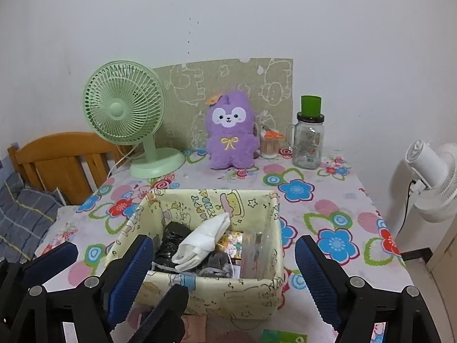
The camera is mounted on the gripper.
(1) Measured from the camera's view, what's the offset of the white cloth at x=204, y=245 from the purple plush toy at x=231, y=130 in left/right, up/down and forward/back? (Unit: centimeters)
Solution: left: 4.1, down: 20.3, back: 29.9
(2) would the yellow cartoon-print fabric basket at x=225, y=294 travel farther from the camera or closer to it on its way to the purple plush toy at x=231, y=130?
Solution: farther
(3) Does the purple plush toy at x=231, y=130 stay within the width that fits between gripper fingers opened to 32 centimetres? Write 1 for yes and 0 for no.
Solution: 1
